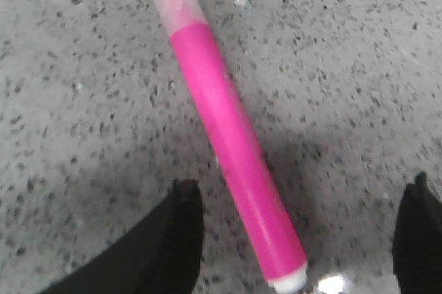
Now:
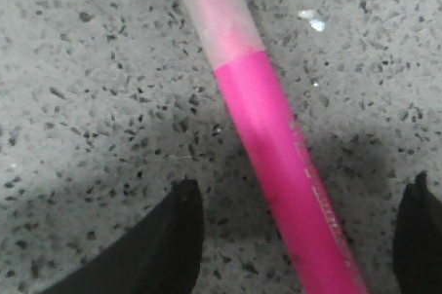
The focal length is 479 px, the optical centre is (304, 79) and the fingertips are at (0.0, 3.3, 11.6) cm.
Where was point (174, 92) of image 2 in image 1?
[139, 56]
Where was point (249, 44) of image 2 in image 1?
[195, 17]
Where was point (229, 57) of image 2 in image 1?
[180, 26]
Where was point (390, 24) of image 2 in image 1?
[303, 11]
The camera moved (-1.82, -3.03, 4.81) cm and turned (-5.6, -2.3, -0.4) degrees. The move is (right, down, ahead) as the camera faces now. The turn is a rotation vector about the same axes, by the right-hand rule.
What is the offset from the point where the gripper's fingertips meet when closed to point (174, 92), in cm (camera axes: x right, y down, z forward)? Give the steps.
Match in image 1: (139, 56)
Lens distortion: small
Without the rotation = (139, 56) rotated by (5.6, 2.3, 0.4) degrees = (159, 8)
Disparity in y = 8 − 92 = -84 px
Pixels from centre = 8 − 79 = -71 px
Depth = (focal length × move down − pixels from centre × move ahead) ÷ disparity = (479 × (-3.03) − (-71) × 4.81) ÷ (-84) = (-1451.37 − (-341.51)) ÷ (-84) = -1109.86 ÷ (-84) = 13.2 cm
Right of the camera = (x − centre x) × depth ÷ focal length = (174 − 304) × 13.2 ÷ 479 = -3.6 cm
Down from the camera = (y − centre y) × depth ÷ focal length = (92 − 79) × 13.2 ÷ 479 = 0.4 cm
From the fingertips = (right, down, depth) − fingertips = (-3.6, 0.4, 13.2) − (0.0, 3.3, 11.6) = (-3.6, -2.9, 1.6) cm
Between the fingers? no
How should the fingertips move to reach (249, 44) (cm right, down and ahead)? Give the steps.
Match in image 1: (195, 17)
Lens distortion: small
Without the rotation = (195, 17) rotated by (5.6, 2.3, 0.4) degrees = (214, -31)
Disparity in y = -31 − 44 = -75 px
Pixels from centre = -31 − 79 = -110 px
Depth = (focal length × move down − pixels from centre × move ahead) ÷ disparity = (479 × (-3.03) − (-110) × 4.81) ÷ (-75) = (-1451.37 − (-529.1)) ÷ (-75) = -922.27 ÷ (-75) = 12.3 cm
Right of the camera = (x − centre x) × depth ÷ focal length = (249 − 304) × 12.3 ÷ 479 = -1.4 cm
Down from the camera = (y − centre y) × depth ÷ focal length = (44 − 79) × 12.3 ÷ 479 = -0.9 cm
From the fingertips = (right, down, depth) − fingertips = (-1.4, -0.9, 12.3) − (0.0, 3.3, 11.6) = (-1.4, -4.2, 0.7) cm
Between the fingers? no
